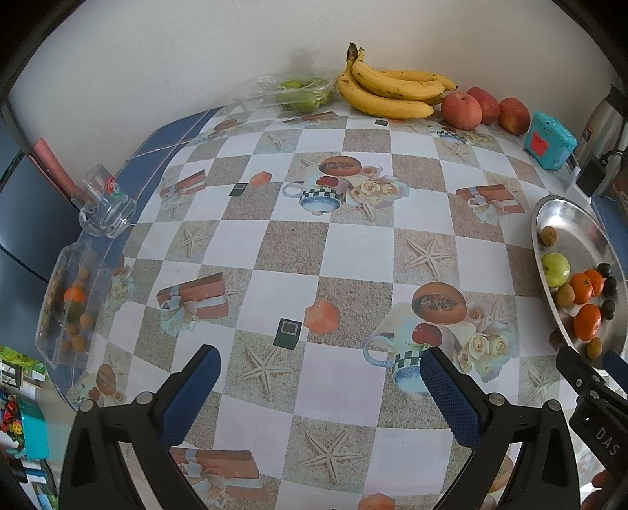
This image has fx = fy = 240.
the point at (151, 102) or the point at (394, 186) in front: point at (394, 186)
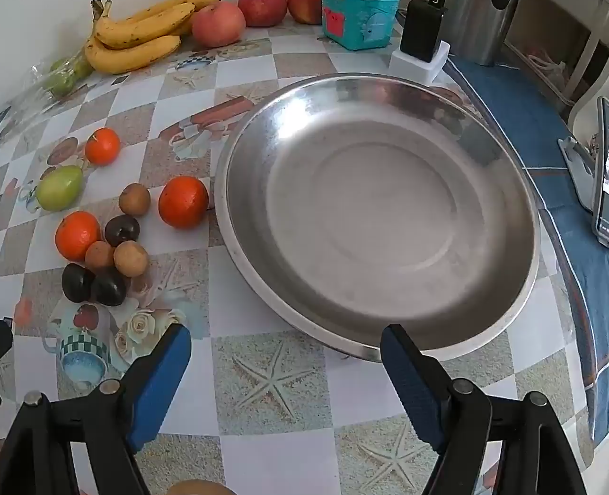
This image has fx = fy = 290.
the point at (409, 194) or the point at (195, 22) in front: point at (409, 194)
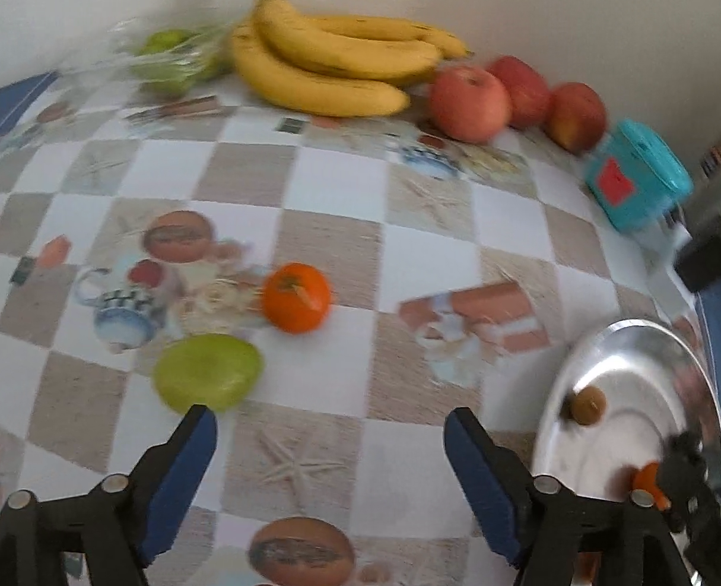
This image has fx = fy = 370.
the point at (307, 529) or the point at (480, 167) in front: point at (307, 529)
